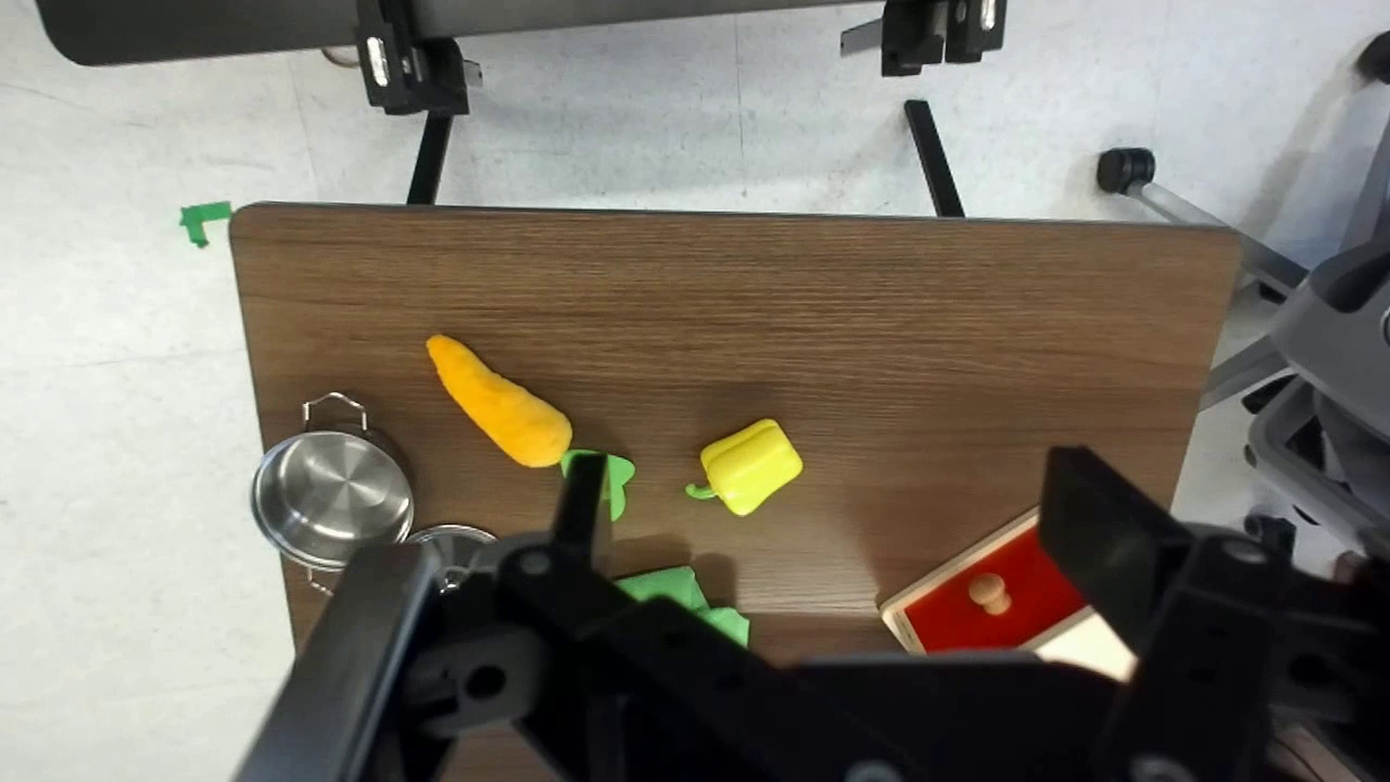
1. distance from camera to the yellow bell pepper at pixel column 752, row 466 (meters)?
Roughly 0.502 m.
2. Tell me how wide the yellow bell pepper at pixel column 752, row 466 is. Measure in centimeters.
Roughly 4.8 cm.
